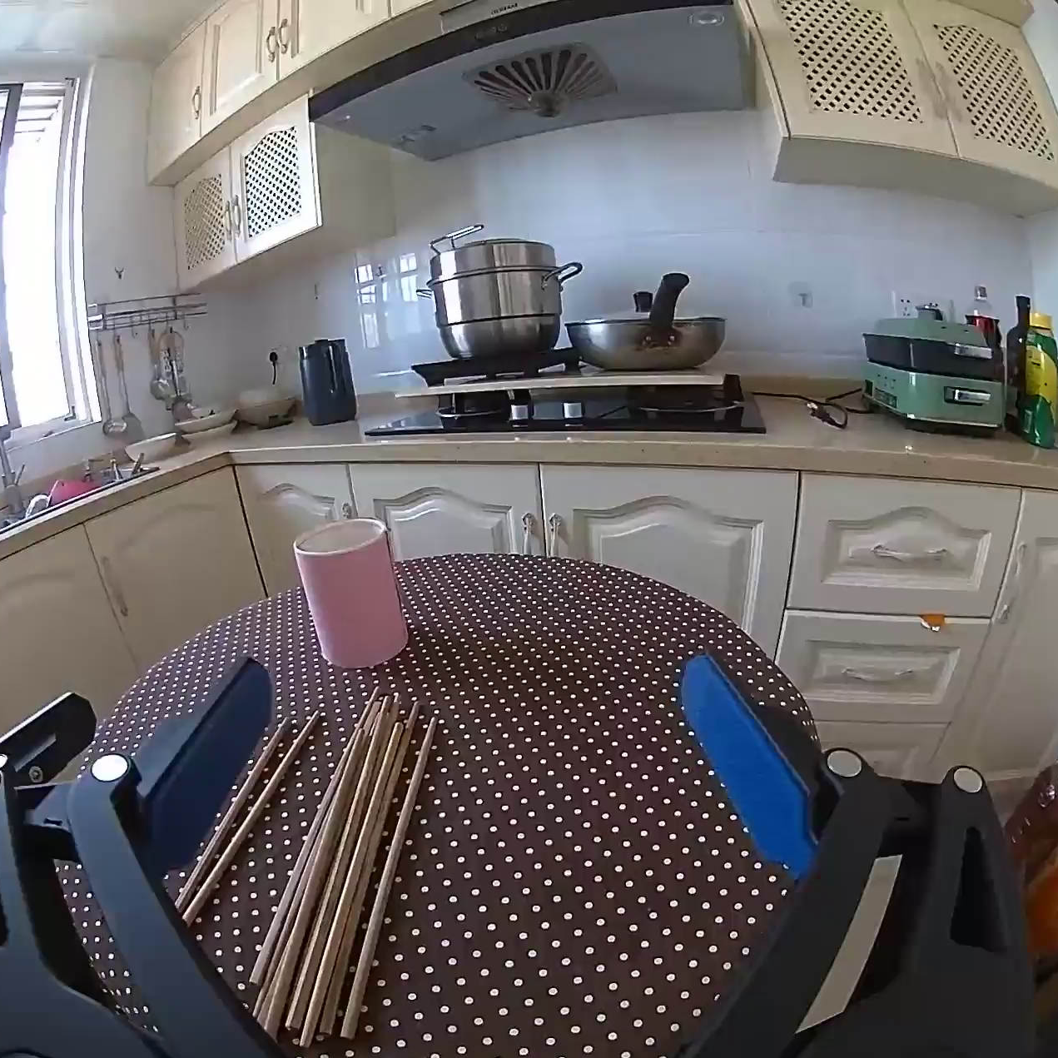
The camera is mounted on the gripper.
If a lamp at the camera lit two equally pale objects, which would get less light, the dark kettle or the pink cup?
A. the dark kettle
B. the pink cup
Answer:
A
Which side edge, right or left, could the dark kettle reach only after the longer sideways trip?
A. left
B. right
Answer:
B
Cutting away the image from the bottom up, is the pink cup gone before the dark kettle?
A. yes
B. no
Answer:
A
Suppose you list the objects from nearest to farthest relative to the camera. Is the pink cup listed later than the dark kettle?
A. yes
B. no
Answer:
B
